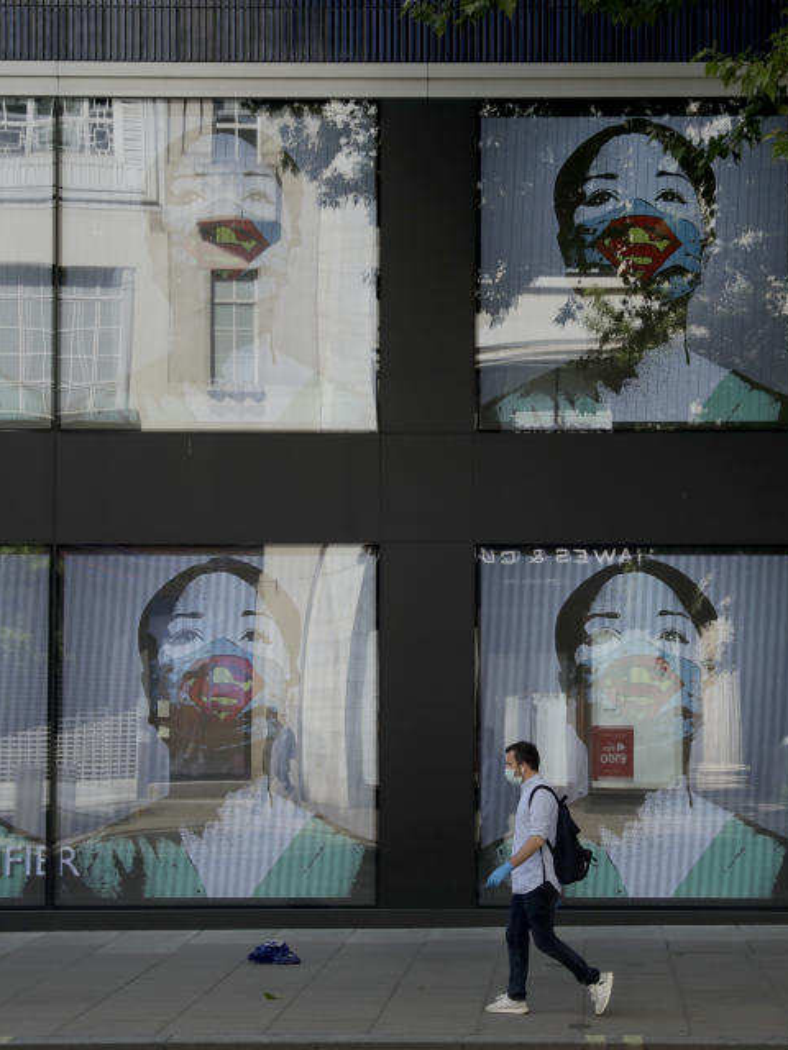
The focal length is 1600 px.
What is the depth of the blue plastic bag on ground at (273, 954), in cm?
1172.7
